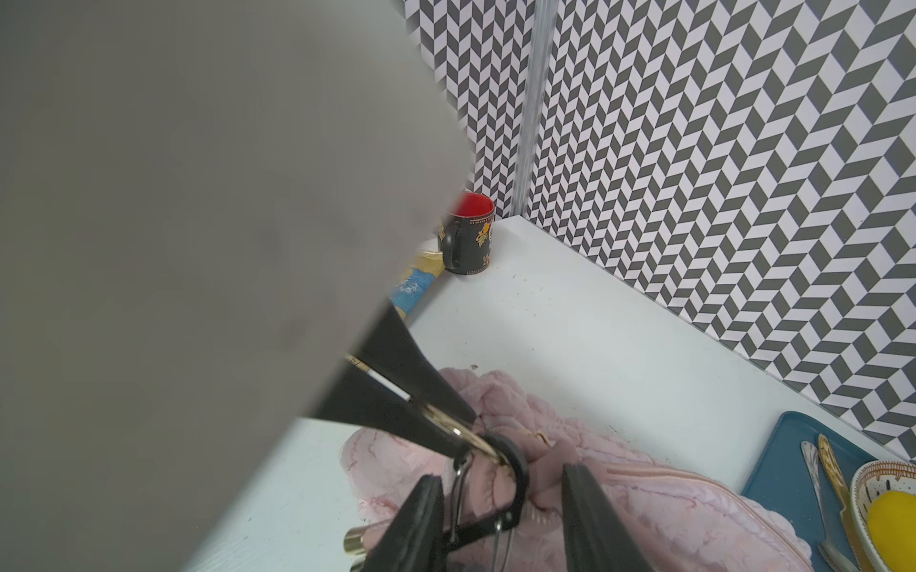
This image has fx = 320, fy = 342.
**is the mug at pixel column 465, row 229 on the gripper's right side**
no

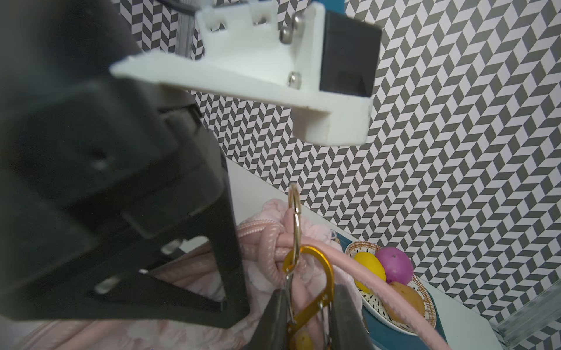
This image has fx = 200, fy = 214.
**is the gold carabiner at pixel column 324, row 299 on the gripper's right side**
yes

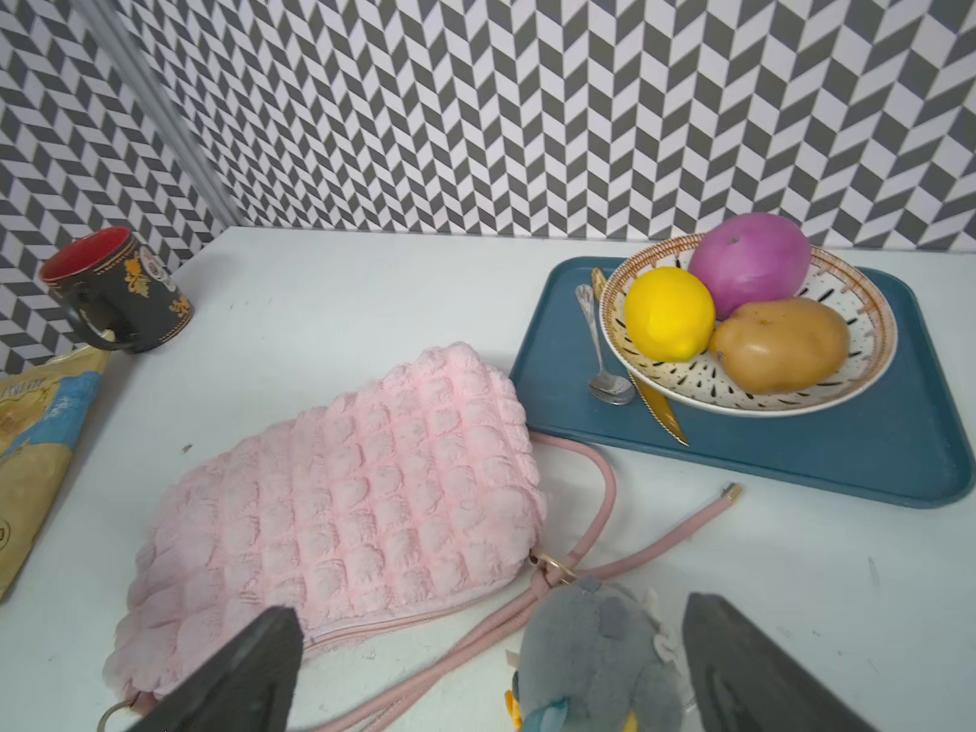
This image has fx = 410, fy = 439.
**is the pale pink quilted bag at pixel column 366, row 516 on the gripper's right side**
no

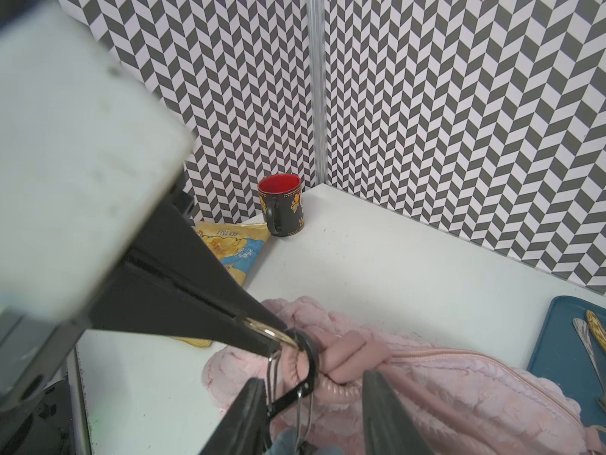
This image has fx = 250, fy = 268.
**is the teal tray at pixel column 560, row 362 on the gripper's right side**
yes

